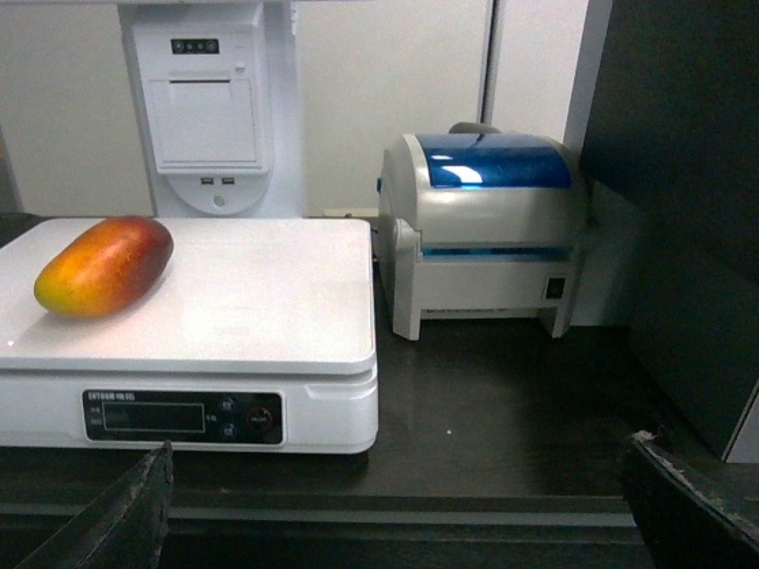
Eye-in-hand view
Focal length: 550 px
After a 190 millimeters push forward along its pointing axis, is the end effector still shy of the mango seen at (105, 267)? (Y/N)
Y
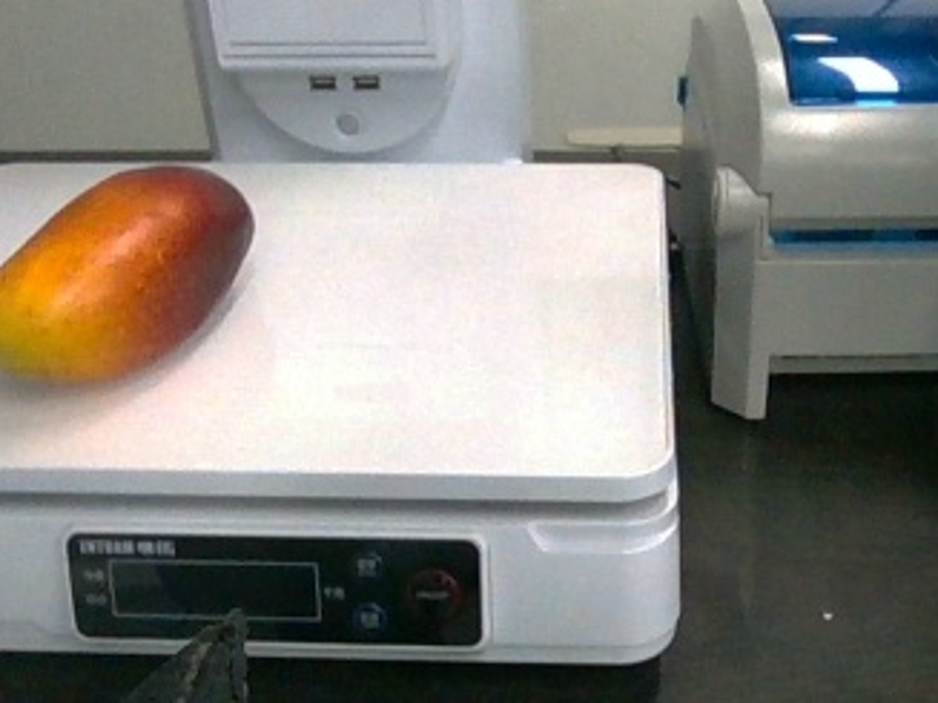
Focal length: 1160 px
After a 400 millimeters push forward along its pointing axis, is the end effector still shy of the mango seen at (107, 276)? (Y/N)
N
